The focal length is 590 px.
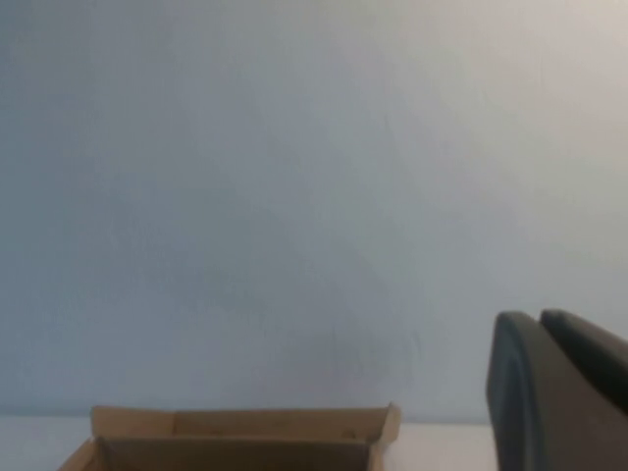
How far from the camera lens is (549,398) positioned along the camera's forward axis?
7.8cm

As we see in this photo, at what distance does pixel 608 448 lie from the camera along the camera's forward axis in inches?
2.42

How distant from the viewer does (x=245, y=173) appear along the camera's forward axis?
76.2 centimetres

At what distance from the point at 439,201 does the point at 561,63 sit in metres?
0.203

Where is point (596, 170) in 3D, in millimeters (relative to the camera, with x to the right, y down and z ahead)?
(337, -83, 690)

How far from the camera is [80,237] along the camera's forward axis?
2.756ft

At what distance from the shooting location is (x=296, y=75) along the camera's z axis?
2.331ft

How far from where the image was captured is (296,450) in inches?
24.07

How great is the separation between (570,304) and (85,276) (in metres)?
0.660

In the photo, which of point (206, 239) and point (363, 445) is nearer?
point (363, 445)

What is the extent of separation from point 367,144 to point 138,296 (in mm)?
397

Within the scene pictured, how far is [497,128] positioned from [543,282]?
7.96 inches

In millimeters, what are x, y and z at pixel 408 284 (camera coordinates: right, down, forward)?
(135, 55, 773)

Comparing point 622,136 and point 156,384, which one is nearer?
point 622,136

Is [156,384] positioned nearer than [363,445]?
No

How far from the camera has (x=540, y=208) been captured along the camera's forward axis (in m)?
0.714

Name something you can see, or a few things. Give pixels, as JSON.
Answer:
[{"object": "shoe box", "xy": [235, 433]}]

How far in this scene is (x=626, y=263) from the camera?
2.345 ft
